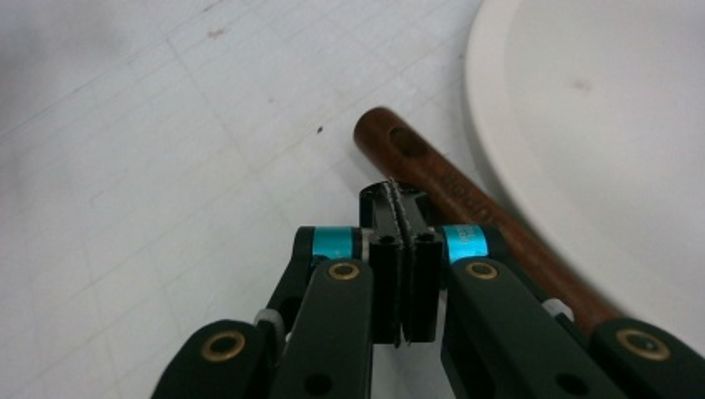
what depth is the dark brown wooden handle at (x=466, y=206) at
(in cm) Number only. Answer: 9
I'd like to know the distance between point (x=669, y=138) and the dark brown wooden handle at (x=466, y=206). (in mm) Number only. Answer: 61
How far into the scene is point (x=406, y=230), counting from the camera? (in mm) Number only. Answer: 80
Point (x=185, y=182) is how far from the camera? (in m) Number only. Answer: 0.15
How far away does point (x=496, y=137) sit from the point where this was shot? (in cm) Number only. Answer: 11
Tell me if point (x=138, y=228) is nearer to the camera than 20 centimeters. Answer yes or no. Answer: Yes.
